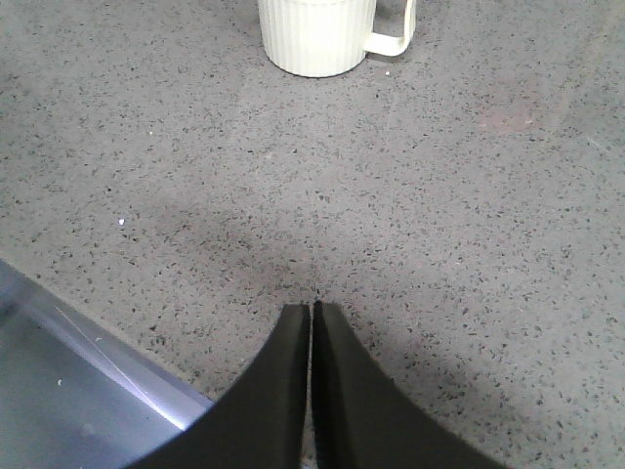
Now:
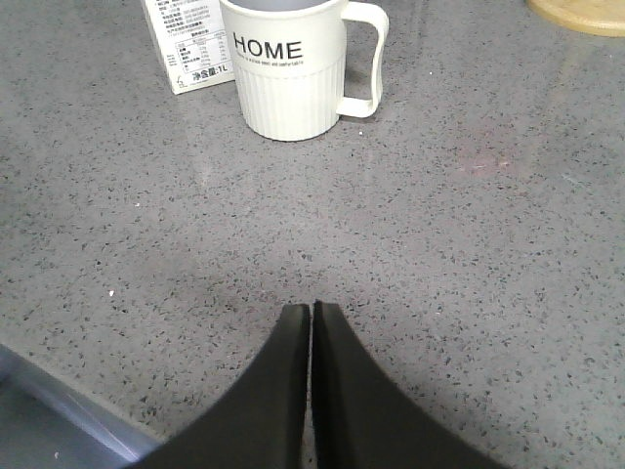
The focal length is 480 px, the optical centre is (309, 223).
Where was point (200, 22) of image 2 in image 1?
out of view
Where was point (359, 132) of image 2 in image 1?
[386, 72]
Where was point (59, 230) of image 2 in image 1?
[68, 153]
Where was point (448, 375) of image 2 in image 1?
[465, 325]
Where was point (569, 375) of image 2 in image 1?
[590, 333]
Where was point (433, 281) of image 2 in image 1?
[455, 231]
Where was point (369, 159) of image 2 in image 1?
[395, 102]
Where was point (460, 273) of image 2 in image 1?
[484, 224]
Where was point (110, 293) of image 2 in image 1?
[121, 221]
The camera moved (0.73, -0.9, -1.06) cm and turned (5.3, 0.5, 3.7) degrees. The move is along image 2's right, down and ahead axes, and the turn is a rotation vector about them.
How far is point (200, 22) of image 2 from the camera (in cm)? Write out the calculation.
In image 1: out of view, so can't triangulate
Depth by eye ≈ 34.8 cm
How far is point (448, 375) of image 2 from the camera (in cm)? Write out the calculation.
In image 1: (465, 325)
Lens distortion: small
Corrected for the turn = (465, 325) rotated by (-5.3, -0.5, -3.7) degrees = (472, 362)
Disparity in x = 472 − 448 = 24 px
Pixels from centre = 472 − 309 = 163 px
Depth = (focal length × move right − pixels from centre × move ahead) ÷ disparity = (480 × 0.73 − 163 × (-1.06)) ÷ 24 = (350.4 − (-172.78)) ÷ 24 = 523.18 ÷ 24 = 21.8 cm
